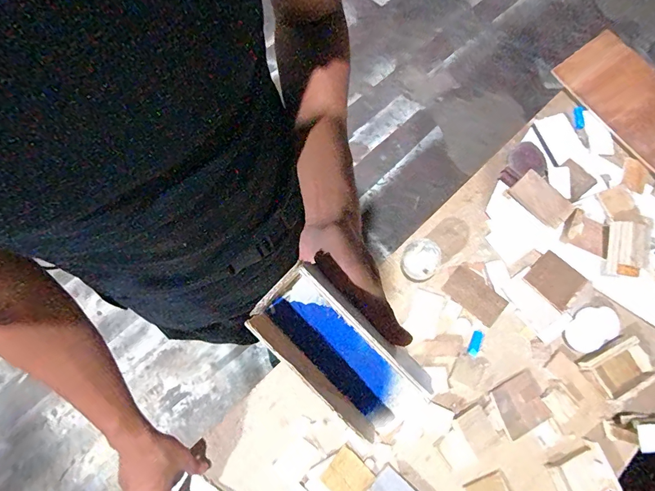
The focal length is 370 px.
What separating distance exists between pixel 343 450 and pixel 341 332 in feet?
1.344

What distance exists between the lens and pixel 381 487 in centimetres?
58.4

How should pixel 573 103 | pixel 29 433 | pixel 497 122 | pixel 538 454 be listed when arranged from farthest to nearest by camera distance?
1. pixel 497 122
2. pixel 29 433
3. pixel 573 103
4. pixel 538 454

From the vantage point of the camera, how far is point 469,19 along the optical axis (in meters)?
1.874

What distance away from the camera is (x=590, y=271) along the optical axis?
0.668 m

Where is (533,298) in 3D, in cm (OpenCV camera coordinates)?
(37.5, 9.6, 65.4)

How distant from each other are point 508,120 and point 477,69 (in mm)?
317

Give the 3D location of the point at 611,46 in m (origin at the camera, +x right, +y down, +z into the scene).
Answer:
(0.661, -0.462, 0.822)

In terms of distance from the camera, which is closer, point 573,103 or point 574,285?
point 574,285

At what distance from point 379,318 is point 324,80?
23.7cm

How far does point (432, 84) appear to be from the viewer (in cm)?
178.6

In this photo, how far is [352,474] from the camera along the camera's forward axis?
58.3 centimetres

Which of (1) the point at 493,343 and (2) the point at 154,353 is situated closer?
(1) the point at 493,343

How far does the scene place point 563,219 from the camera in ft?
2.230

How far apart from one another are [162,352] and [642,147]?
5.007ft

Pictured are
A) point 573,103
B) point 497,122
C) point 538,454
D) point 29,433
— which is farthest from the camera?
point 497,122

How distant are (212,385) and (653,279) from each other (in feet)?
4.362

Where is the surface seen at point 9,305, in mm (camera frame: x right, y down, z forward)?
(-308, 59, 392)

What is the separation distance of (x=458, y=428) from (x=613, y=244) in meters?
0.418

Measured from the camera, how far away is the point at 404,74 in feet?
6.017

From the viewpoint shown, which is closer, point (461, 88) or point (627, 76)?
point (627, 76)

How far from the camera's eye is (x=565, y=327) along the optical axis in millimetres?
635

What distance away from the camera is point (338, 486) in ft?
1.880
